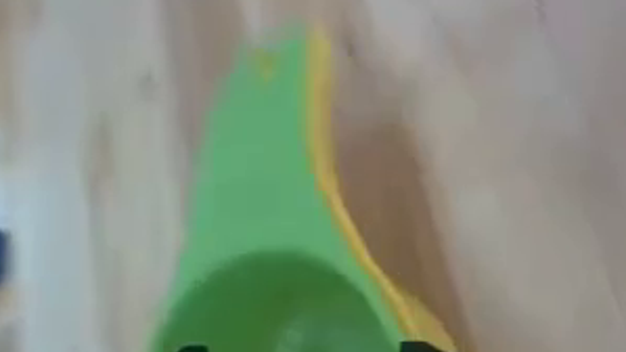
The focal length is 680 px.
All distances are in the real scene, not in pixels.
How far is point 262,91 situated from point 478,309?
0.257ft

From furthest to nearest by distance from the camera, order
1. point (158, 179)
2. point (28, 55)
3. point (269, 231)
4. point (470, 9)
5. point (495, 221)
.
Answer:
point (28, 55) > point (158, 179) > point (470, 9) > point (495, 221) > point (269, 231)

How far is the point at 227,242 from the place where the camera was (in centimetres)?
16.2

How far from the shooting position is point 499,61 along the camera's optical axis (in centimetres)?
19.8

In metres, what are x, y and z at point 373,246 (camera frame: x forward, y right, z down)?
(0.197, 0.017, 0.020)

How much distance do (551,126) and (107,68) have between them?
0.608ft

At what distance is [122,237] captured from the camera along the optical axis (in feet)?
0.823

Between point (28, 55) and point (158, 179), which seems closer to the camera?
point (158, 179)

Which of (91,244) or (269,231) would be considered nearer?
(269,231)

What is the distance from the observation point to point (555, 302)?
168mm

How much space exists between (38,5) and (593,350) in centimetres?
29.5

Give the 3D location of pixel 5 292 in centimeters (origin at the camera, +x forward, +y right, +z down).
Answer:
(27.8, -13.3, 5.0)

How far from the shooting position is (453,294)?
0.180m

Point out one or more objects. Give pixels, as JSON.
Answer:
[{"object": "yellow cup", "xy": [373, 281]}]

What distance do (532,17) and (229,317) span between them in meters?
0.116

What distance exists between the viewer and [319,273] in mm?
158

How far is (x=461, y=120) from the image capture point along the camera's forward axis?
0.198 m

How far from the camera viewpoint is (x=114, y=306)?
0.792 feet
